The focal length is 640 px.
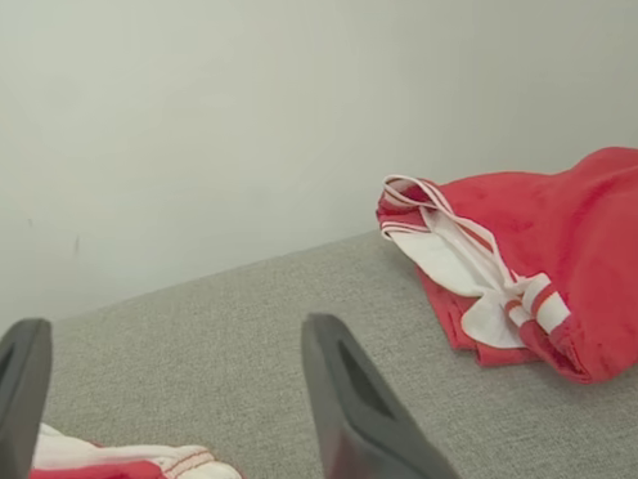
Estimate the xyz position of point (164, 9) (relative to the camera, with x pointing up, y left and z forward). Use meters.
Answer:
(0.195, 0.133, 0.548)

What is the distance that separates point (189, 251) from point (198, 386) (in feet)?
1.067

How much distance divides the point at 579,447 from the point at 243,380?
145 mm

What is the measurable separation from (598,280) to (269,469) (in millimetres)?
158

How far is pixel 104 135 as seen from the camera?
56.8 centimetres

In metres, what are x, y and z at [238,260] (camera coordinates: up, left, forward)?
(-0.021, 0.080, 0.628)

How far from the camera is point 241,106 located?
586 millimetres

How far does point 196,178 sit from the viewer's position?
1.959ft

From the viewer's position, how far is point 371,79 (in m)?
0.603

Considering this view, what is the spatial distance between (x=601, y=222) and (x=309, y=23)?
33.9cm

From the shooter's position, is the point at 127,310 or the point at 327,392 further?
the point at 127,310

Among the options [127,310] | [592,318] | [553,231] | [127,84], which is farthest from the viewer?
[127,84]

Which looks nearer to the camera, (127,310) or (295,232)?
(127,310)

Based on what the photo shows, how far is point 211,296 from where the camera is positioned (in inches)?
16.14

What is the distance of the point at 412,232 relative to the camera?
0.380m

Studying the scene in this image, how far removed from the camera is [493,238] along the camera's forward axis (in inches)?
12.99

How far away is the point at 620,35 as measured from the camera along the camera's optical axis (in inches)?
25.01
